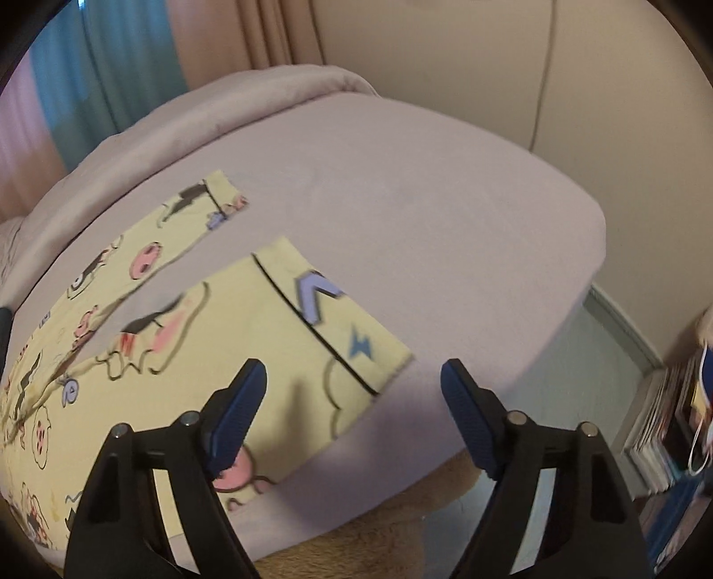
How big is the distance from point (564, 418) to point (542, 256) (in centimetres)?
67.3

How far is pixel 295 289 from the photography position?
0.197 m

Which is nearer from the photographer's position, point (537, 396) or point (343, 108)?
point (343, 108)

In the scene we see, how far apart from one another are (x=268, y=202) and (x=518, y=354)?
0.275m

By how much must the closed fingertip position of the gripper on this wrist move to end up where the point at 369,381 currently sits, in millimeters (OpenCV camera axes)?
(4, 17, 23)

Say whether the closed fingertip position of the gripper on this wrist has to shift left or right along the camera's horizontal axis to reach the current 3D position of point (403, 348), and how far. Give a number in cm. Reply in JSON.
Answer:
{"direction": "right", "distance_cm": 2.5}

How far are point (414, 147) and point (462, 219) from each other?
15.9 cm

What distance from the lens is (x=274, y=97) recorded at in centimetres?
49.7

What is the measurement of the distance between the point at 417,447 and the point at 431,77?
100.3 centimetres

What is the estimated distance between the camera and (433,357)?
15.8cm

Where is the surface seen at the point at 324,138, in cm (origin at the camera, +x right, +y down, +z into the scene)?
(-5.6, -23.5, 37.2)

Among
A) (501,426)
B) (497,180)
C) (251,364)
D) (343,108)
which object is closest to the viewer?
(501,426)

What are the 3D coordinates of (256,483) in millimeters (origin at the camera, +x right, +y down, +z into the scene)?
(-59, 109, 116)

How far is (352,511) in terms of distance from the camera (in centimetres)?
10.9

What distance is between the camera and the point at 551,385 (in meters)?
0.611

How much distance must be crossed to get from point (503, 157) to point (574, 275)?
20.3 centimetres

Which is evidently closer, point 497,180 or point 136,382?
point 136,382

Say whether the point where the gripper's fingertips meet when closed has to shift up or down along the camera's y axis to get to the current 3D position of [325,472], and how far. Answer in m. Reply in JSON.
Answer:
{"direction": "down", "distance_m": 0.062}

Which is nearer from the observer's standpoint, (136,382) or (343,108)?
(136,382)

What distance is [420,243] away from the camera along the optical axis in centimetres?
21.6

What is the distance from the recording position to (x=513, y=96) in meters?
0.512

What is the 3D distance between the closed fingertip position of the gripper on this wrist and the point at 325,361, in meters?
0.039

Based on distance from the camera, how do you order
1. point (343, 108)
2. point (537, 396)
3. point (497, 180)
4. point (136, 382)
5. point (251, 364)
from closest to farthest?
1. point (251, 364)
2. point (136, 382)
3. point (497, 180)
4. point (343, 108)
5. point (537, 396)

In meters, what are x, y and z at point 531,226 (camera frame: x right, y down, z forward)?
(0.166, -0.062, 0.220)

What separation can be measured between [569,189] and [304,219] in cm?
33.2

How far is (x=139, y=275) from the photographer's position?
0.235 m

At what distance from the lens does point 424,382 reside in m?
0.150
